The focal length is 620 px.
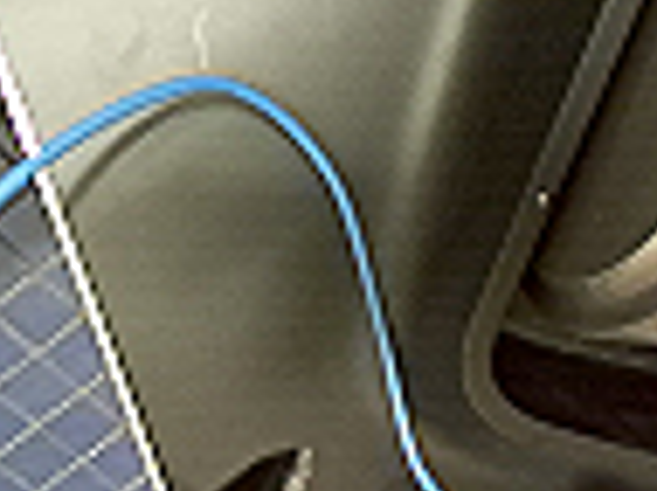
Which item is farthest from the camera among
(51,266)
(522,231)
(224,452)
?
(51,266)

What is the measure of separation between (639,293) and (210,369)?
135 mm

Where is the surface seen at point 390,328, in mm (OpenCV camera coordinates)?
(22, 29, 215)

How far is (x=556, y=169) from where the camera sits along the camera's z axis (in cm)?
18.1

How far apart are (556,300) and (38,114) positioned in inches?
6.45

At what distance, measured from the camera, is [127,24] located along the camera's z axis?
7.38 inches

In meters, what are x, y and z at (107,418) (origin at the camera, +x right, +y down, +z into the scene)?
(-0.197, 0.155, 0.578)

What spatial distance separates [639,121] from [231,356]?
0.15m

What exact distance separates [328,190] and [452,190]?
42 millimetres

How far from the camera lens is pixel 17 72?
0.605 ft

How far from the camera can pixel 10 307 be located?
534 millimetres

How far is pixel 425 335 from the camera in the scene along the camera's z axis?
8.34 inches

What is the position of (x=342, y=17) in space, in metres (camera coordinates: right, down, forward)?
(0.005, -0.073, 0.197)

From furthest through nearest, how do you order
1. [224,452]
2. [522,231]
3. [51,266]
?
[51,266] → [224,452] → [522,231]

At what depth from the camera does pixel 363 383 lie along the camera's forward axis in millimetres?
221

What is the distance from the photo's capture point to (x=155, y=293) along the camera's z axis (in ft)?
0.67

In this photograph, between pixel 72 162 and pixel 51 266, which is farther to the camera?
pixel 51 266

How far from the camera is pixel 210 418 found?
0.21 m

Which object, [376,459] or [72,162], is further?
[376,459]

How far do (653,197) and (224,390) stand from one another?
146 millimetres

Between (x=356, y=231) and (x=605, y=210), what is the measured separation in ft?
0.26

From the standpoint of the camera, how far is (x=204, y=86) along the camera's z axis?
0.551 ft
